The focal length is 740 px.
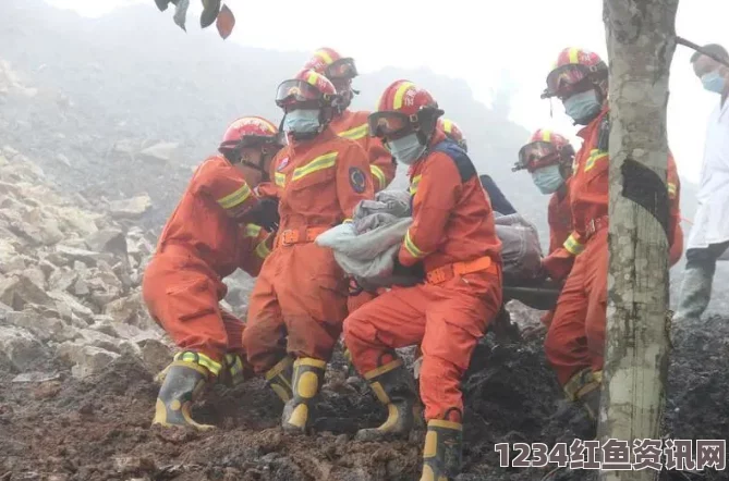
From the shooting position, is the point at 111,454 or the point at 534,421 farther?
the point at 534,421

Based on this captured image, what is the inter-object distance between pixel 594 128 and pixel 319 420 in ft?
7.76

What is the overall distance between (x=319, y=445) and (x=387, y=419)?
609 mm

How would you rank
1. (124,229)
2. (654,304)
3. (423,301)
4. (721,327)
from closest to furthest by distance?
(654,304) < (423,301) < (721,327) < (124,229)

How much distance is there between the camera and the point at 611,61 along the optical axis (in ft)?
8.50

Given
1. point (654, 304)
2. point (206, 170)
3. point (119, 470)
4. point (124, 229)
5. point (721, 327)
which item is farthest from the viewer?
point (124, 229)

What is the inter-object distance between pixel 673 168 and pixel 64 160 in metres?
15.2

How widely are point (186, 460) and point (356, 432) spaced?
1.04 m

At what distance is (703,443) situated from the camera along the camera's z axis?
11.7 ft

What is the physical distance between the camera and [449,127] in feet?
19.9

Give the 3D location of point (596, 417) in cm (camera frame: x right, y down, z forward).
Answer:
(127, 97, 407)

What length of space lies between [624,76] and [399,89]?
1.77 m

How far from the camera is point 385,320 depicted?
3939 mm

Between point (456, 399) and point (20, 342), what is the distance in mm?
3938

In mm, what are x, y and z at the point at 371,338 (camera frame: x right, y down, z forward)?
(35, 521, 3926)

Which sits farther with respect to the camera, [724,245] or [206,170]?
[724,245]

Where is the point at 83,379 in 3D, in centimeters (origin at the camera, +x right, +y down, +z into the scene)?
(-195, 97, 517)

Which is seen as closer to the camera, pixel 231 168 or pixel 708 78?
pixel 231 168

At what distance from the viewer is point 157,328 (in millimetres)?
7961

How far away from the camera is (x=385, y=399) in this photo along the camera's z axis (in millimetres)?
4051

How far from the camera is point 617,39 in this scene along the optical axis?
2561 mm

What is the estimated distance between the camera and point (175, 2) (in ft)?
7.33

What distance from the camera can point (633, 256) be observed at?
8.29ft
